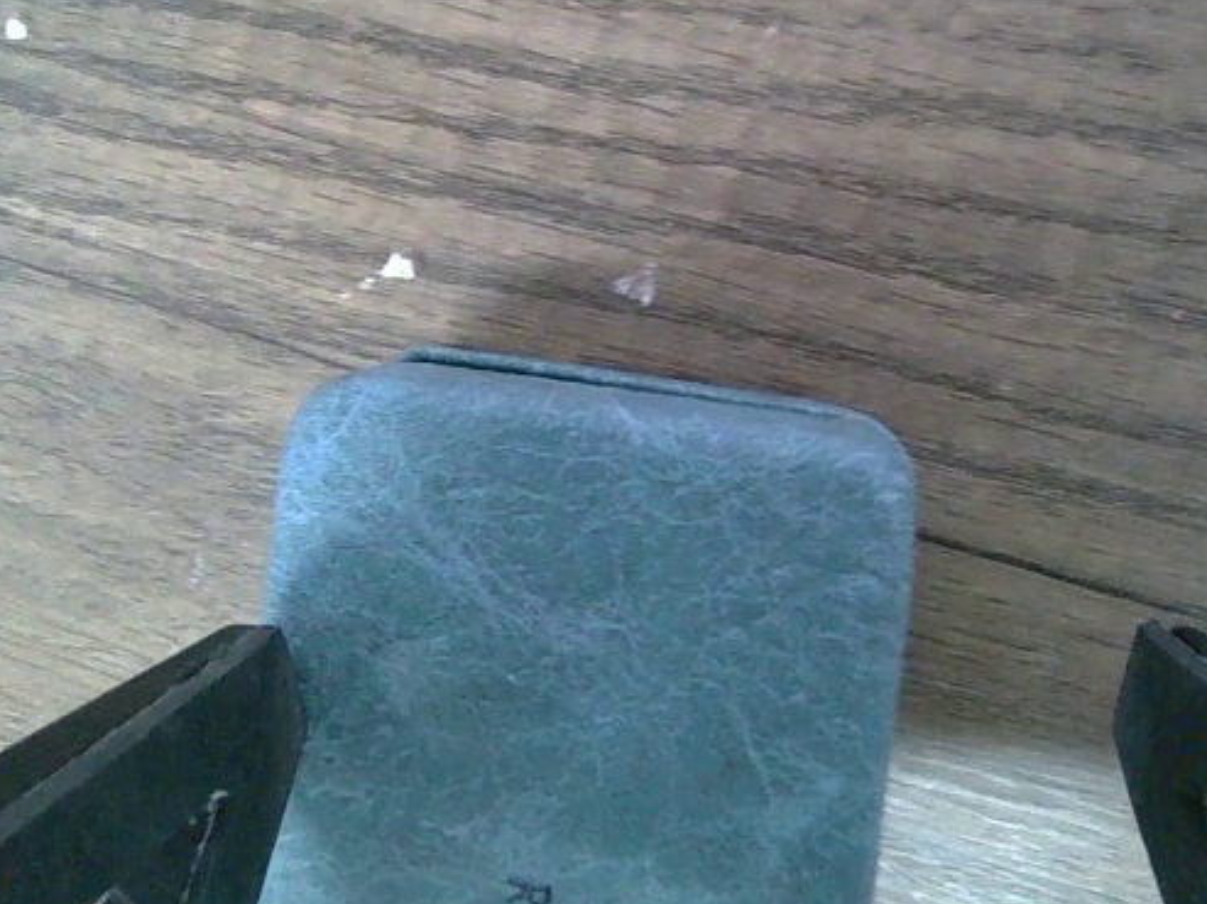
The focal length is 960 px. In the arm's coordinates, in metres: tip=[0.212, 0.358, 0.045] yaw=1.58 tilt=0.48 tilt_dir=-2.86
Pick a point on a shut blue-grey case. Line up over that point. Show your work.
Shut blue-grey case: at (588, 589)
Spot straight below the gripper: (708, 688)
Error right in the picture: about -0.012 m
Error up in the picture: about 0.010 m
Picture right, in the arm's axes = (cos(yaw), sin(yaw)) = (cos(1.58), sin(1.58)) = (-0.009, 1.000)
Picture up, in the arm's axes = (-sin(yaw), cos(yaw)) = (-1.000, -0.009)
Move = error right * picture right + error up * picture up = -0.012 * (-0.009, 1.000) + 0.010 * (-1.000, -0.009) = (-0.010, -0.012) m
New position = tip + move = (0.212, 0.358) + (-0.010, -0.012) = (0.202, 0.346) m
Length of the move = sqrt((-0.010)^2 + (-0.012)^2) = 0.016 m
Lined up already (within 0.02 m)? 0.016 < 0.02, so yes
